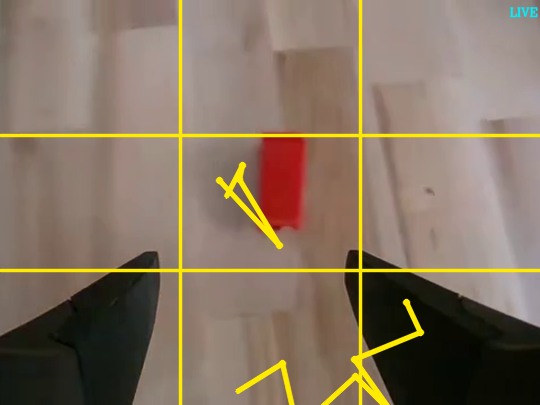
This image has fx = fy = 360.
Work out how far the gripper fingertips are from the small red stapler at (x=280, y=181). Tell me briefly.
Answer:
My estimate: 4.5cm.
